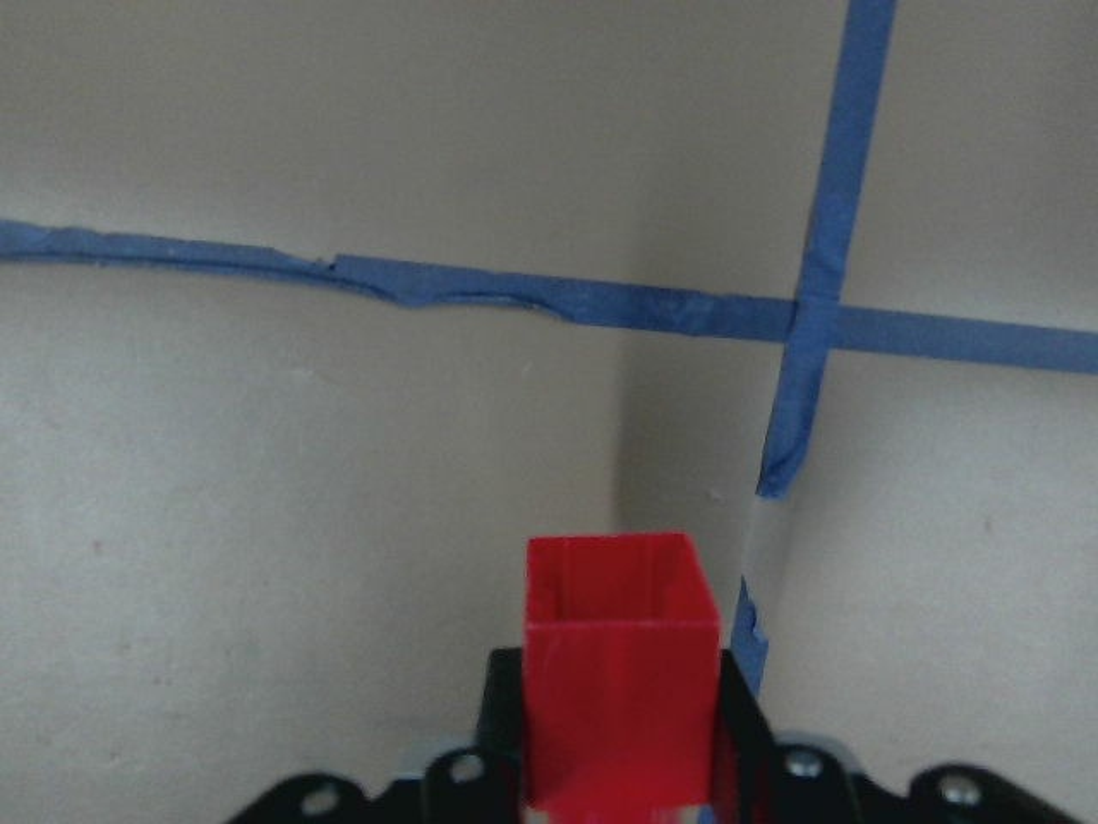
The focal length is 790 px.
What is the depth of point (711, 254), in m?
0.174
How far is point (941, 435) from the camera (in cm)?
19.0
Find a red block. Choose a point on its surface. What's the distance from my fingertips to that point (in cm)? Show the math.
Where the fingertips would meet: at (613, 705), depth ≈ 16.0 cm
Red block: at (601, 601), depth ≈ 15.9 cm
Ahead = object depth − fingertip depth = 15.9 − 16.0 = -0.1 cm
Right of the fingertips ≈ -0.2 cm
Down from the fingertips ≈ -2.1 cm
Distance = √(ahead² + right² + down²) = √((-0.1)² + (-0.2)² + (-2.1)²) = 2.1 cm
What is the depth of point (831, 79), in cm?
16.6
